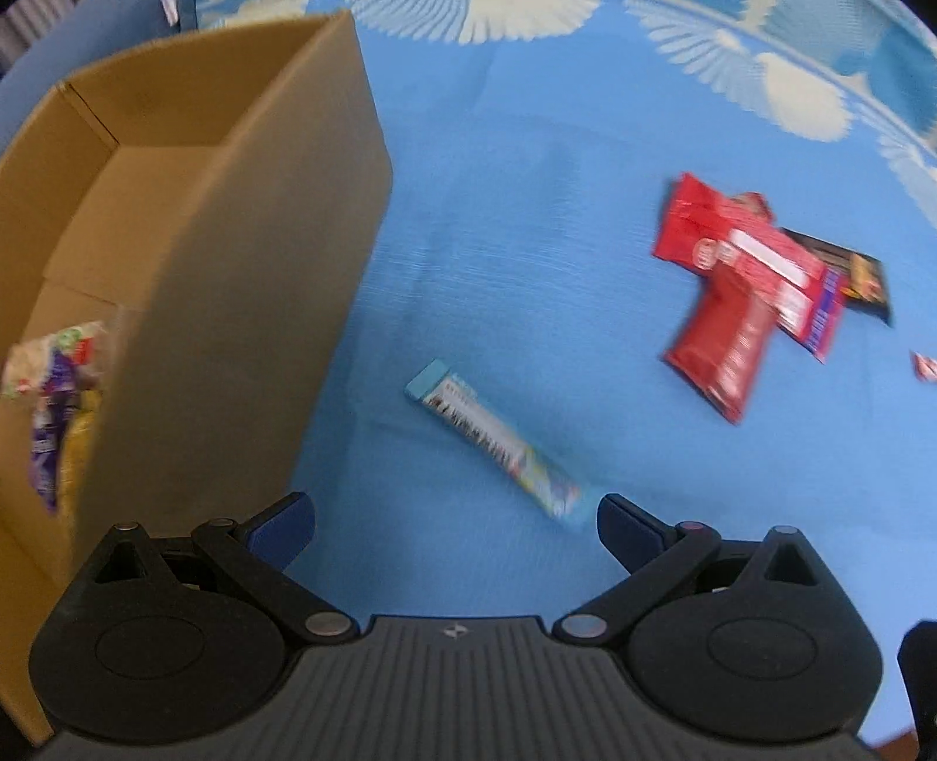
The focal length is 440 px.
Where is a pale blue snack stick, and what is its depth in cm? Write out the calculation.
Pixel: (495, 438)
Edges: (418, 373), (575, 507)
Size in pixels = √((575 − 418)² + (507 − 373)²) = 206 px
Actual size ≈ 10.3 cm
Depth = focal length × actual size ÷ size in pixels = 440 × 10.3 ÷ 206 = 22.0 cm
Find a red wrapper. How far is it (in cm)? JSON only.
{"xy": [723, 346], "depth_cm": 20.7}
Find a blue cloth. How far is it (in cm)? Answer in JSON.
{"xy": [527, 234], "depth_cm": 23.7}
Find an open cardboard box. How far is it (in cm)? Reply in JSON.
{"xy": [234, 263], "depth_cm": 13.0}
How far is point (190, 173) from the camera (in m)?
0.23
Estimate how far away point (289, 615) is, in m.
0.06
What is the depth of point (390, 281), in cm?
23.6
